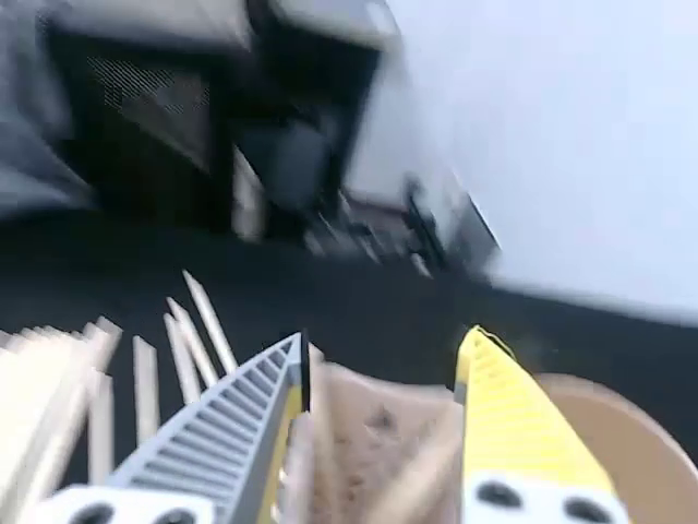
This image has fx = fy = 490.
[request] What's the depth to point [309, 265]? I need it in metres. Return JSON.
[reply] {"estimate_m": 0.527}
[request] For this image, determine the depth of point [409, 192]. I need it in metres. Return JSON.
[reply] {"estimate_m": 2.055}
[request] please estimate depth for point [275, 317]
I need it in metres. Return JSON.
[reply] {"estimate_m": 0.452}
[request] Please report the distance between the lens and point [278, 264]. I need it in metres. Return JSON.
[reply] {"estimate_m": 0.506}
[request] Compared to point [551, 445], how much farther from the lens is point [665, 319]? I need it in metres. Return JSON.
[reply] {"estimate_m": 0.576}
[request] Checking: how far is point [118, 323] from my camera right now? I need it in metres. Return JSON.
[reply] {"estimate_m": 0.386}
